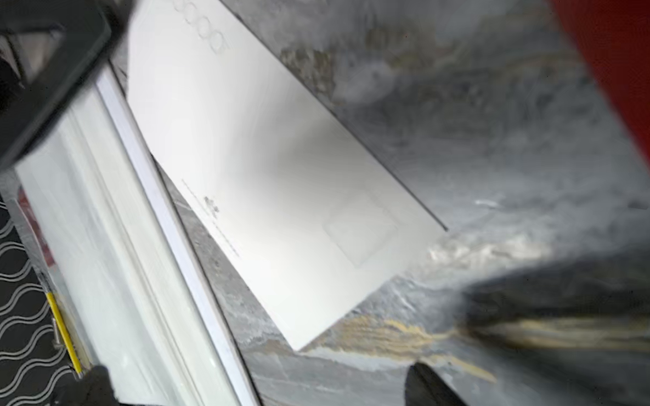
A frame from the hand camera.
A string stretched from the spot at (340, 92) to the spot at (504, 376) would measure 8.4 cm.
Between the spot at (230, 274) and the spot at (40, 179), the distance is 20.9 cm.
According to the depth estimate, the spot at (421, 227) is 10.7 cm from the camera.
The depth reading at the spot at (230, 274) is 17.7 cm.
